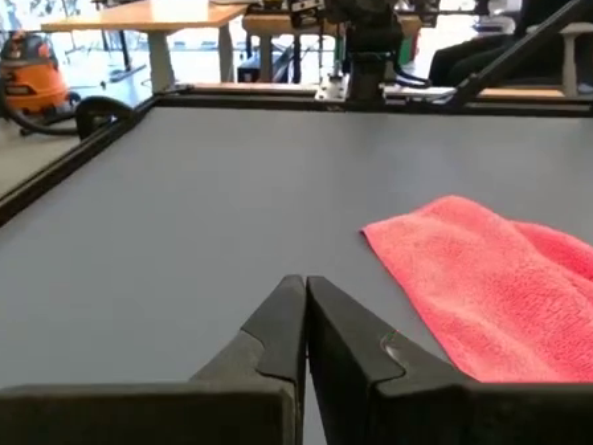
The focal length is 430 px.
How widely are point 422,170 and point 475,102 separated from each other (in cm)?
26.3

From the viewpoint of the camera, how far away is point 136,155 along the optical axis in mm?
591

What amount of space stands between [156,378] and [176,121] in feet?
1.740

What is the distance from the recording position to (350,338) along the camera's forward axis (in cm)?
7.3

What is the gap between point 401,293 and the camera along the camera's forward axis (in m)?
0.346

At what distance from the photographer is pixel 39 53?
2500 mm

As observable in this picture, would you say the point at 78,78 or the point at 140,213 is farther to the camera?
the point at 78,78

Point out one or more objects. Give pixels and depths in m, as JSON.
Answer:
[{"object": "towel", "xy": [526, 298], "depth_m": 0.325}]

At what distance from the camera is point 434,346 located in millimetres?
300

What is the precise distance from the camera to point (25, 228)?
0.427 metres

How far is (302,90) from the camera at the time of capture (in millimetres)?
759

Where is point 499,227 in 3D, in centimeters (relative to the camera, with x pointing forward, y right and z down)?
(38.4, 17.5, 0.4)

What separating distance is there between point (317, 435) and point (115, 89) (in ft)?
9.913

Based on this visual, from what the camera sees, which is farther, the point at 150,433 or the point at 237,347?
the point at 237,347

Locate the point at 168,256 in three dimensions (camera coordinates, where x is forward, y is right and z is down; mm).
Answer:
(386, -118, 31)

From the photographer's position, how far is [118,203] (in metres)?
0.473

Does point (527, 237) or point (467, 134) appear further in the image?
point (467, 134)

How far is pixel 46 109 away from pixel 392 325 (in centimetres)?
291.2
